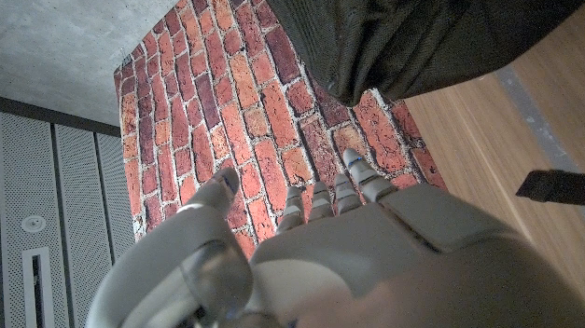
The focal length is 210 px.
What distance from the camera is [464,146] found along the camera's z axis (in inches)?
12.56

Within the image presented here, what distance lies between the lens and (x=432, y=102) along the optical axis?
35.9 centimetres

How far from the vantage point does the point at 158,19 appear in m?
0.943

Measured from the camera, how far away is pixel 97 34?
904mm

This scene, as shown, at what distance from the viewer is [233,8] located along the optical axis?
2.306ft

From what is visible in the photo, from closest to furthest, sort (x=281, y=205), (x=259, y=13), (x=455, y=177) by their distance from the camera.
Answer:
(x=455, y=177) < (x=281, y=205) < (x=259, y=13)

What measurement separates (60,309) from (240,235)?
1.056 m

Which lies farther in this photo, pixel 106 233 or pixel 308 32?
pixel 106 233

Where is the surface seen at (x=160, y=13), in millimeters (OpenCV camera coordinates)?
(-591, -620, 927)

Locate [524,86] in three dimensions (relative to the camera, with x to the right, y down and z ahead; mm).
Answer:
(208, -64, 195)

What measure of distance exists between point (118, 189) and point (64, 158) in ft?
0.964

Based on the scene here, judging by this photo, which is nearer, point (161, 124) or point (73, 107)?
point (161, 124)

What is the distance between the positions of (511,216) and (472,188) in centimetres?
6.9

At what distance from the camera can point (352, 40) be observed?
0.565 ft

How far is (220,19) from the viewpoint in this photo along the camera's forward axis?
72.0cm

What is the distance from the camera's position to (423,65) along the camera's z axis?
0.156m

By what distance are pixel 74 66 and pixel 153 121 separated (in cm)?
67.7

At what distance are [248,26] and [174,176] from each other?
1.645ft

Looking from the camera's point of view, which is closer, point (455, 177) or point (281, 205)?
point (455, 177)

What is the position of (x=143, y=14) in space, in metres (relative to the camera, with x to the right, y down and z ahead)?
(-0.657, -0.603, 0.905)

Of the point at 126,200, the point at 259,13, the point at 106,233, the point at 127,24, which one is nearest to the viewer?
the point at 259,13

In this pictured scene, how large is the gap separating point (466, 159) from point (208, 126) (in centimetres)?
63.5

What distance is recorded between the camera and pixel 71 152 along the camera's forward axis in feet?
3.800
